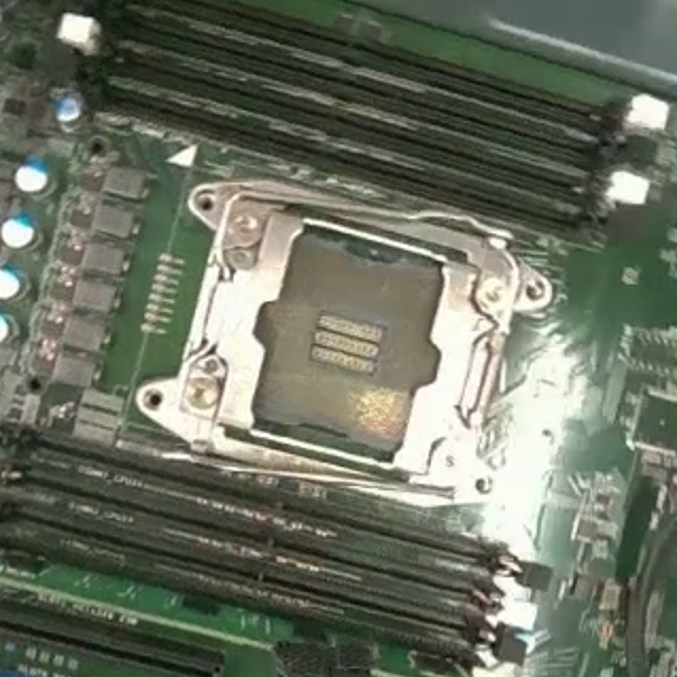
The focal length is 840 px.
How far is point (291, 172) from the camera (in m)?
0.23
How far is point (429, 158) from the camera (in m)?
0.23
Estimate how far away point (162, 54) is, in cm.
22.4
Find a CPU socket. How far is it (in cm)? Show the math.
Location: (351, 323)
Edges: (319, 475), (371, 206)
Span in pixels = √((371 - 319)² + (475 - 206)²) = 274 px
Physical span ≈ 7.5 cm
Depth = focal length × physical span / span in pixels = 840 × 7.5 / 274 = 23.0 cm
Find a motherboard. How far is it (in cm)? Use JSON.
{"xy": [247, 319], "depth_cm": 22.1}
